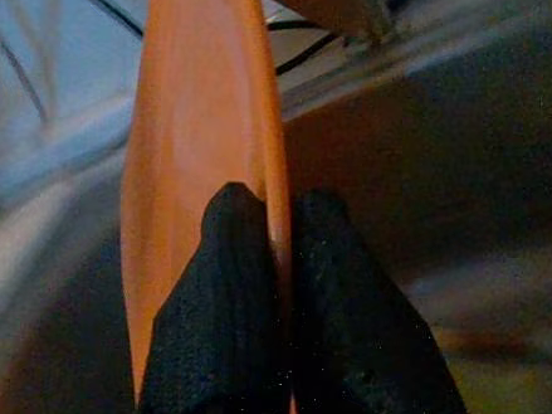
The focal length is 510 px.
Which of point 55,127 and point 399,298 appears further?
point 55,127

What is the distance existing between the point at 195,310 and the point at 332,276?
0.062 ft

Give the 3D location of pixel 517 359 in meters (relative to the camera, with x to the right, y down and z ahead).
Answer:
(0.152, 0.096, 0.336)

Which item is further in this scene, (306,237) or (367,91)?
(367,91)

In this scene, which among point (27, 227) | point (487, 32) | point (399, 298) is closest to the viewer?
point (399, 298)

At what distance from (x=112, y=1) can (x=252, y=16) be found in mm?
338

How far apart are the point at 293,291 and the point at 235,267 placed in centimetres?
1.1

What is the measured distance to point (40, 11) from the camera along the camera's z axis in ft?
1.25

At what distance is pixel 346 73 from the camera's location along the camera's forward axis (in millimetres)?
336

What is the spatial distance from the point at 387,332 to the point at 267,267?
0.062 feet

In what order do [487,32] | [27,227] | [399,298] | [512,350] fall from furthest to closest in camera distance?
[27,227]
[512,350]
[487,32]
[399,298]

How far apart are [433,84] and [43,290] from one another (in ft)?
0.89

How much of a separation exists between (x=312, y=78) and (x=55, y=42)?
217mm

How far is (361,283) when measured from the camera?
69mm

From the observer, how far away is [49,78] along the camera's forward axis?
1.378 ft

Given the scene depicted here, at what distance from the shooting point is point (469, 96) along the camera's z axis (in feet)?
1.00

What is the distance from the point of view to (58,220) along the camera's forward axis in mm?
371

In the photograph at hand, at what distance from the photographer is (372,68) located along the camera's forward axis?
32.4 centimetres

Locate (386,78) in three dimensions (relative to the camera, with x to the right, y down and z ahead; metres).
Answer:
(0.068, -0.080, 0.311)

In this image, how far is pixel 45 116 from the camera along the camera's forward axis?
443 mm

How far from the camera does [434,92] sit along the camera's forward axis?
0.31 meters

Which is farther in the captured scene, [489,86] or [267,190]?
[489,86]

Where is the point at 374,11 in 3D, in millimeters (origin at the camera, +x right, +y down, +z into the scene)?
(61, -121, 309)
